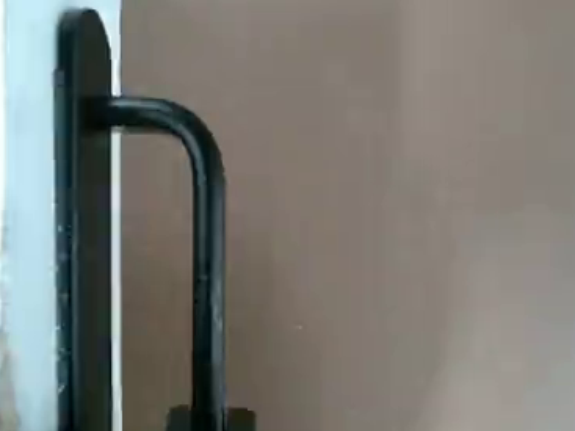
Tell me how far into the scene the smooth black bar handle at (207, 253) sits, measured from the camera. 13.6 centimeters
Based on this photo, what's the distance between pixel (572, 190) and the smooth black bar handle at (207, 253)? 23.5 centimeters
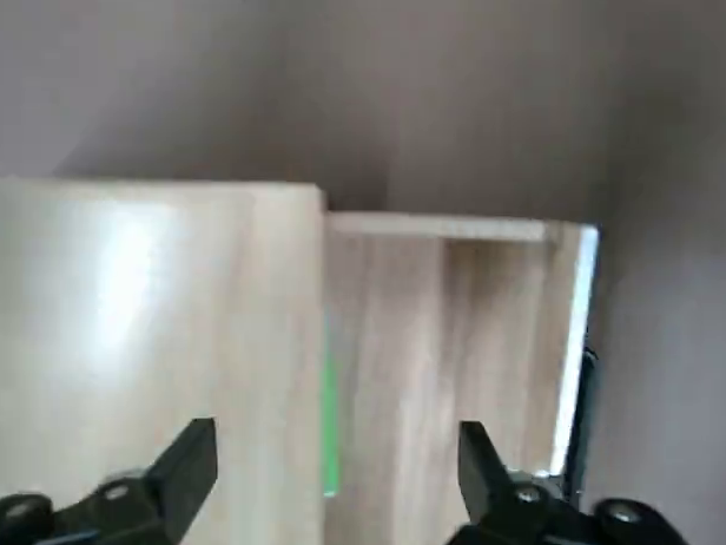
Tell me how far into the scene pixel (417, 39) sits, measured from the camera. 40.2 centimeters
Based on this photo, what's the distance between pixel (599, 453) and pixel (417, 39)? 44.0 centimeters
